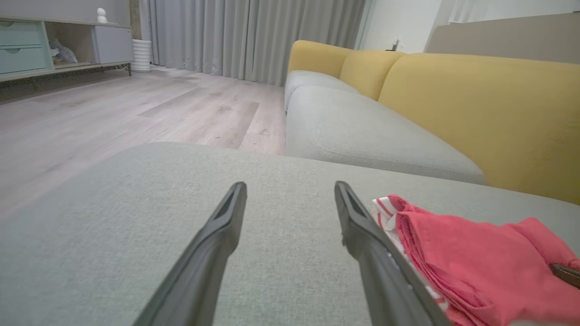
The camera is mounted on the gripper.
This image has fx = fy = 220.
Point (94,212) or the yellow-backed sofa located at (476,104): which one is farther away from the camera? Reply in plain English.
Given point (94,212) and the yellow-backed sofa located at (476,104), the farther one from the lens is the yellow-backed sofa located at (476,104).

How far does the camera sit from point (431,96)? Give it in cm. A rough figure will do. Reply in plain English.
The depth of point (431,96) is 101 cm.

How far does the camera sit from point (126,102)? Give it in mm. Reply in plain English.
The depth of point (126,102) is 1640 mm.

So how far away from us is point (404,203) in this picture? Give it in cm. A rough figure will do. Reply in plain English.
Seen from the camera, point (404,203) lies at a depth of 23 cm.

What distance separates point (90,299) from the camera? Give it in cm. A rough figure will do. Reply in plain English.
In this image, the depth of point (90,299) is roughly 15 cm.

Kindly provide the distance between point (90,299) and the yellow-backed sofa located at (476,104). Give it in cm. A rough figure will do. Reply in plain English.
A string stretched from point (90,299) to the yellow-backed sofa located at (476,104) would measure 107 cm.

